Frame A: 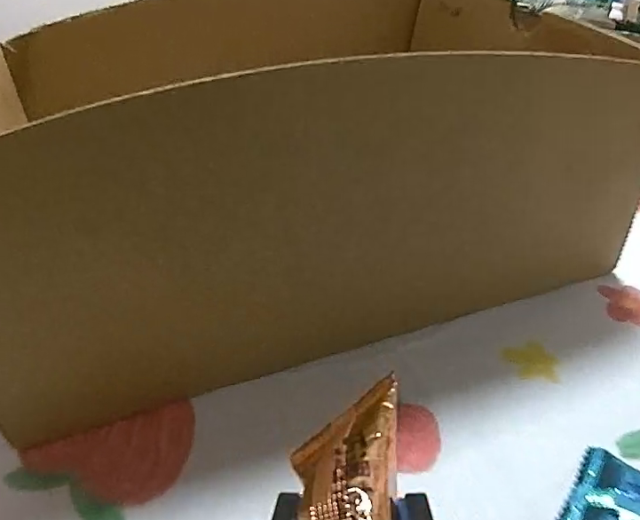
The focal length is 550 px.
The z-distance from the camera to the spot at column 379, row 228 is 19.1 centimeters.
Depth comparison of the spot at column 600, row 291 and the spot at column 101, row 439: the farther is the spot at column 600, row 291.
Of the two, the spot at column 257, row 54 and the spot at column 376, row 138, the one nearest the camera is the spot at column 376, row 138.
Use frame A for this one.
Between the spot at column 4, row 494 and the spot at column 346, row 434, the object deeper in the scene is the spot at column 4, row 494.
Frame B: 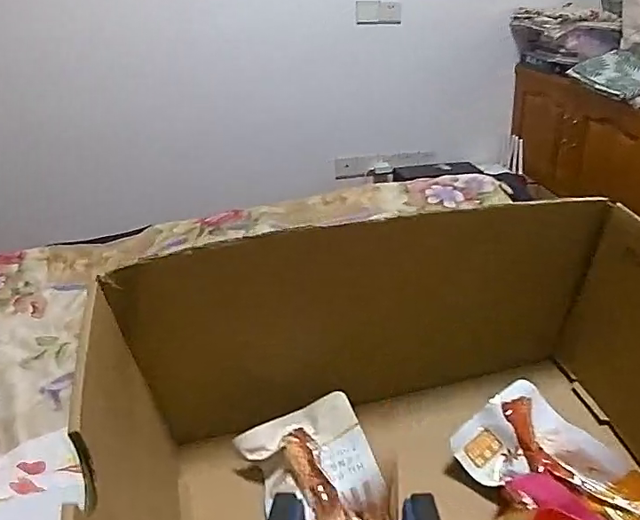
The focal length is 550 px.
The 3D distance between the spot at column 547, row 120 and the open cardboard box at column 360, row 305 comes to 193.3 centimeters.
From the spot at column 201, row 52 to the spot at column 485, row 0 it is 107.3 centimeters.
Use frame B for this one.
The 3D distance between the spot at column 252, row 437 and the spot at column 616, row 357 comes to 22.7 centimeters.
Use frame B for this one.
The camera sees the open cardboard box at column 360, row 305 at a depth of 30.1 centimeters.
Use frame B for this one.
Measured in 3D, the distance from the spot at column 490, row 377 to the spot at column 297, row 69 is 172.9 centimeters.
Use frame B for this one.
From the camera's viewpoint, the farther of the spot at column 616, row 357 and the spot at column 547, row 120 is the spot at column 547, row 120.
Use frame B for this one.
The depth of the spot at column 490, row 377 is 34.9 centimeters.
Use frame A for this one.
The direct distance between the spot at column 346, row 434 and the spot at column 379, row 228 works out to 8.6 centimeters.
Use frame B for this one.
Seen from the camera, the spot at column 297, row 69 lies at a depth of 188.5 centimeters.
